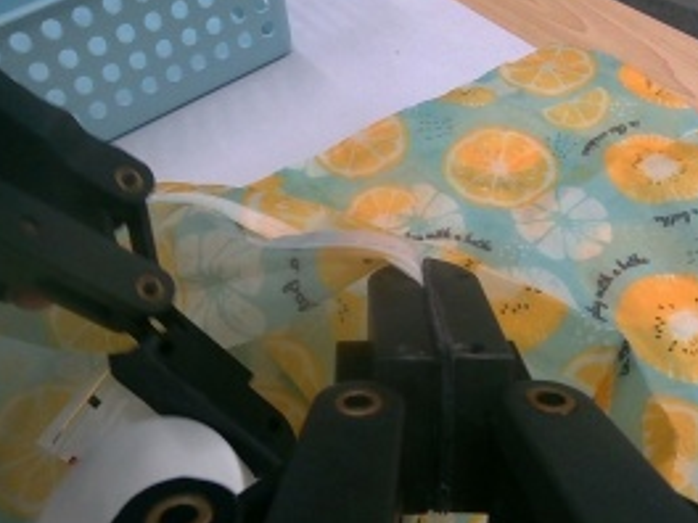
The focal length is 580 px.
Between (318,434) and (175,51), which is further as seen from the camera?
(175,51)

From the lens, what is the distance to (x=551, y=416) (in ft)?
0.220

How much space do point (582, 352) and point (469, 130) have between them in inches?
5.85

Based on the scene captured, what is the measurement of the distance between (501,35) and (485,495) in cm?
31.7

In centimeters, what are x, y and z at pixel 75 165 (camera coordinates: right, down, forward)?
(-5.2, -1.8, 11.2)

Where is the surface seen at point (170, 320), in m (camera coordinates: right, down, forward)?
(-0.029, 0.010, 0.094)

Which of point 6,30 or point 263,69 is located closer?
point 6,30

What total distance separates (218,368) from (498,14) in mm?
364

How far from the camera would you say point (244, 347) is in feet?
0.564

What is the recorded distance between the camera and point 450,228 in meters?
0.253

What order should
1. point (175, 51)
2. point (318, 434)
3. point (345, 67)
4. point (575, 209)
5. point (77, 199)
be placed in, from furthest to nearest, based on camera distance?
1. point (345, 67)
2. point (175, 51)
3. point (575, 209)
4. point (77, 199)
5. point (318, 434)

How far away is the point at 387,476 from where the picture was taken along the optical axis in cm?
5.8

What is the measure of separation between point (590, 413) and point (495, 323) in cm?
2.3

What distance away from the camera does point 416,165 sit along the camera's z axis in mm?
276

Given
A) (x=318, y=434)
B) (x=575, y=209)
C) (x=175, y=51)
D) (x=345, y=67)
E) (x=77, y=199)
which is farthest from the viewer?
(x=345, y=67)

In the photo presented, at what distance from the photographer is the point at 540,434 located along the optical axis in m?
0.064

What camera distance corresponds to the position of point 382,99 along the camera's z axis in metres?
0.318

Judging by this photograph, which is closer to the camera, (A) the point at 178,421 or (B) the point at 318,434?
(B) the point at 318,434

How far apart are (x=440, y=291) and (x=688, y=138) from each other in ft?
0.730

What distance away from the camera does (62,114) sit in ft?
0.367

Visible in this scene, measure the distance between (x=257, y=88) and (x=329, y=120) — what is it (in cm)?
5.3

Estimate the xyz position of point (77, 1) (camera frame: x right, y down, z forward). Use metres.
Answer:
(-0.121, -0.117, 0.263)

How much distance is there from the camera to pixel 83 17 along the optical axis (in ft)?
0.884
